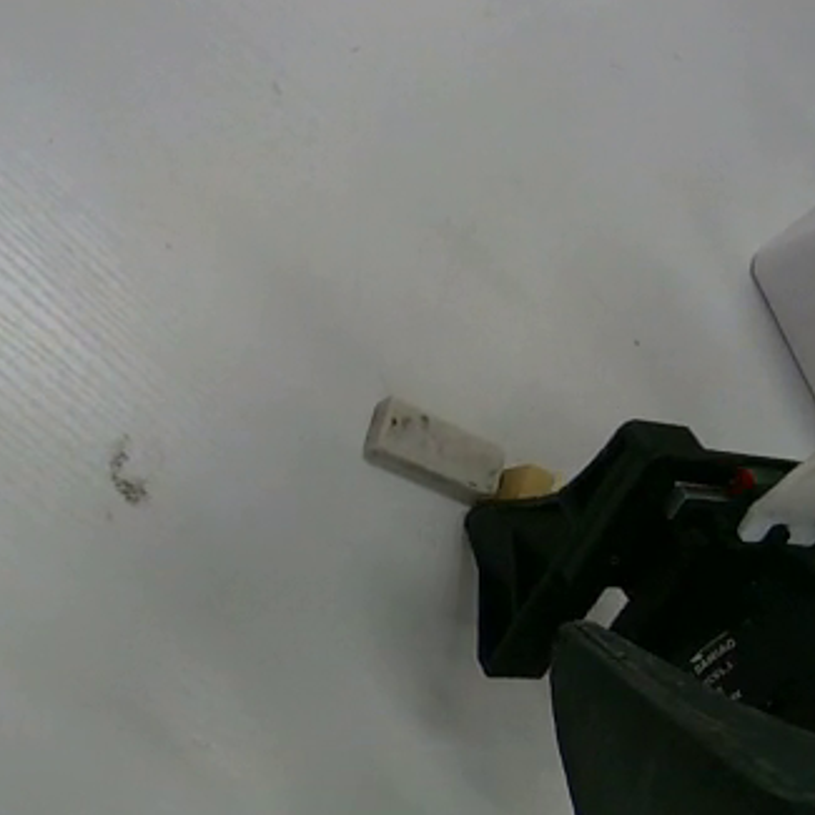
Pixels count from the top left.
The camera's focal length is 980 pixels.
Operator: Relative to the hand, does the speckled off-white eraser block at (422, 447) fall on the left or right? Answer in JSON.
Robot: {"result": "right"}
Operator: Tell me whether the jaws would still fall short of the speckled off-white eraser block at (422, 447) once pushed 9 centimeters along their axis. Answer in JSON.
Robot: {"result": true}
